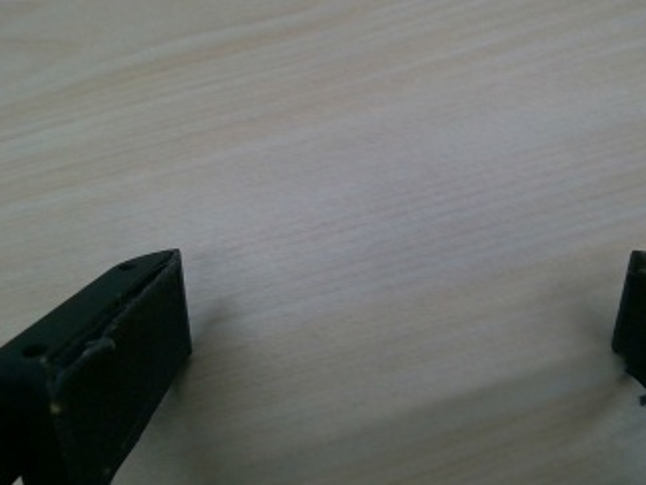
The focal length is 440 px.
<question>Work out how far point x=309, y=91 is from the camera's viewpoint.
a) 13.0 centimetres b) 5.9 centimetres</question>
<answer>a</answer>
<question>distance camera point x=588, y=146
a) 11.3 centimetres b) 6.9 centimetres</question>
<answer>a</answer>
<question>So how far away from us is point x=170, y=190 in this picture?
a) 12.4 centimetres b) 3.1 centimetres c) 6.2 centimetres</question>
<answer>a</answer>
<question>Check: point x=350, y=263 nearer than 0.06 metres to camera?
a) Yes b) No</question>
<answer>b</answer>
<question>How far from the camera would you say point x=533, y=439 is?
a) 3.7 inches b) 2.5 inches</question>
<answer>a</answer>
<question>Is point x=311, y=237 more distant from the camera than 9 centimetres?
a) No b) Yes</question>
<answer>b</answer>
